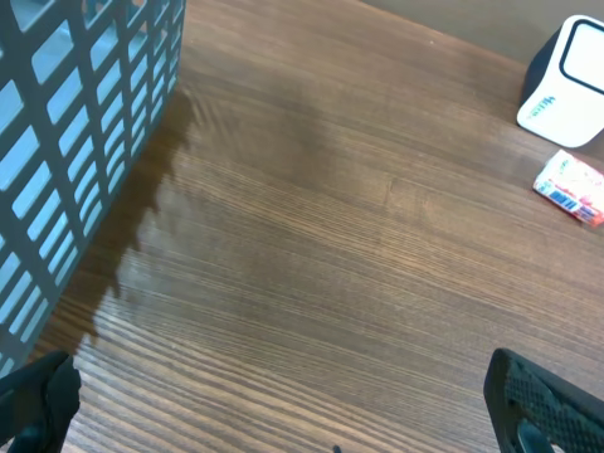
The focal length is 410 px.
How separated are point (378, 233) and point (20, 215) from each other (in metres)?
0.284

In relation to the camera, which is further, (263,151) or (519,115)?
(519,115)

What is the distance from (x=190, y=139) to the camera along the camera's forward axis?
0.380 meters

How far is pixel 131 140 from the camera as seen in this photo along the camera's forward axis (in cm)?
28.3

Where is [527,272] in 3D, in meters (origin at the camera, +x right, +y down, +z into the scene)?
(0.215, 0.044, 0.398)

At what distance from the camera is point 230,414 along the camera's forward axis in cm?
27.6

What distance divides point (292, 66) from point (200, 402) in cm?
36.1

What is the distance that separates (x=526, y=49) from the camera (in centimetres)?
57.5

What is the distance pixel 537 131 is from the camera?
50.1 centimetres

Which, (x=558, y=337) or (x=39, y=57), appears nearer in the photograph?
(x=39, y=57)

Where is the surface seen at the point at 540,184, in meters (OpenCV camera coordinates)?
(0.255, -0.045, 0.446)

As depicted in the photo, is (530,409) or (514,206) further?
(514,206)

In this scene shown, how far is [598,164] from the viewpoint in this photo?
0.505m

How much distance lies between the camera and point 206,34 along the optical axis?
1.497 ft

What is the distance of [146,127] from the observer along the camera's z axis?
317 millimetres

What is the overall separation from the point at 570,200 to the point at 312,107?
288mm

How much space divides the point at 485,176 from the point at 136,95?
36.0 centimetres

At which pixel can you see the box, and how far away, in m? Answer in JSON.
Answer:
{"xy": [578, 189], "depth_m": 0.434}
